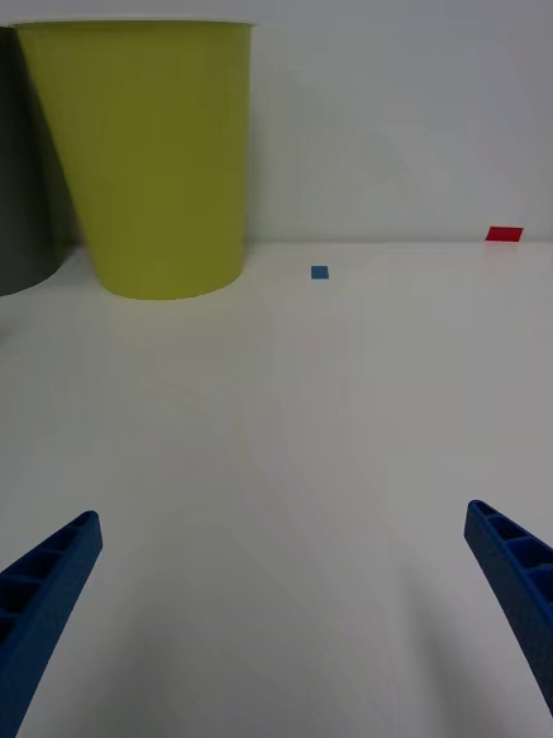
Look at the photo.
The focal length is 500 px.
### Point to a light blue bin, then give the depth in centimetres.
I can't spot any light blue bin.

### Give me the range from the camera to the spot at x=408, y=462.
28.9 centimetres

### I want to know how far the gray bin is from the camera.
48.5 centimetres

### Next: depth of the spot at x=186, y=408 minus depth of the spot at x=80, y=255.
-27.4 centimetres

